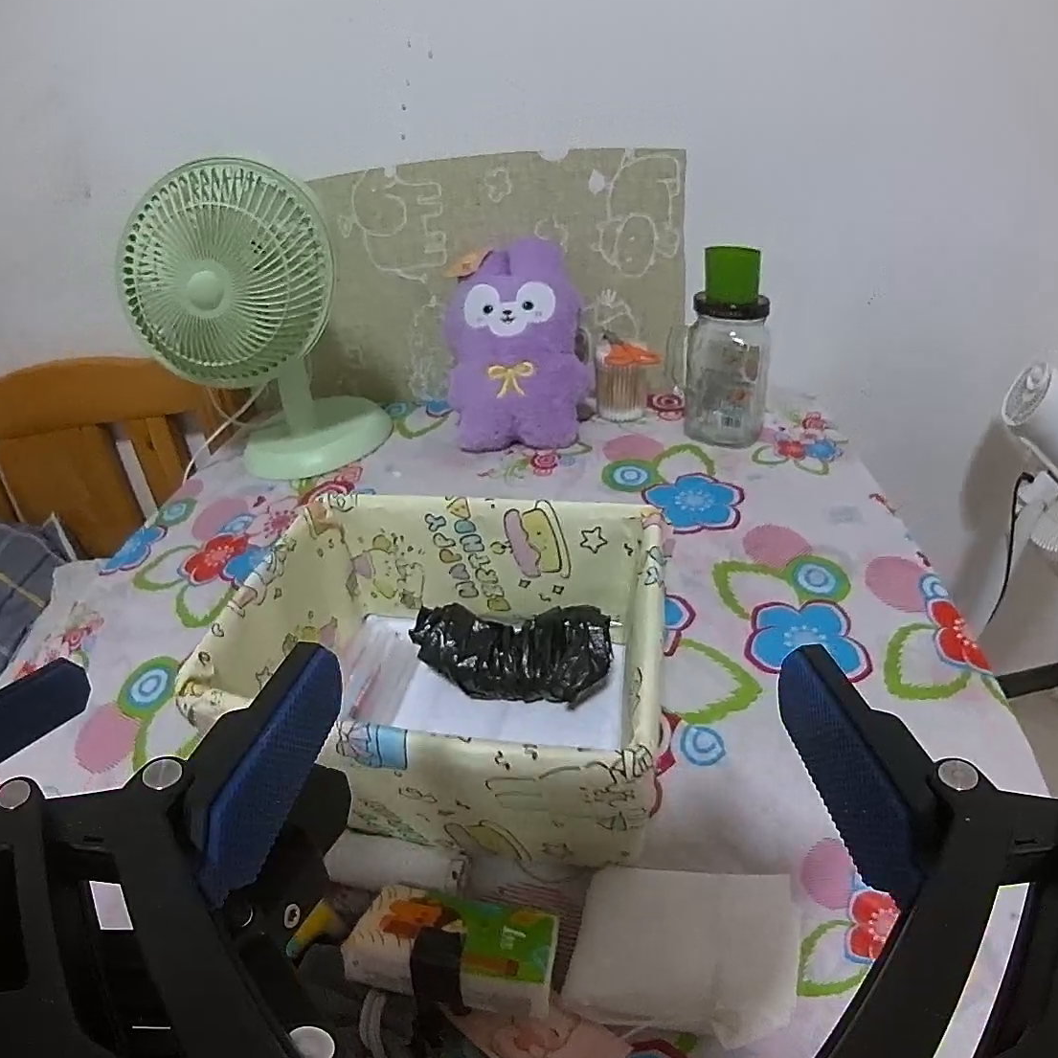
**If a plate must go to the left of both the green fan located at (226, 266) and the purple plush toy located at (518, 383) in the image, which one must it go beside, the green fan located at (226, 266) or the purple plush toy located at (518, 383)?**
The green fan

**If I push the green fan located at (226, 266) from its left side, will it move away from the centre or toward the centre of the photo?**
Toward the centre

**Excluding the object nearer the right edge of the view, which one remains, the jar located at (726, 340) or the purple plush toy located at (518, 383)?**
The purple plush toy

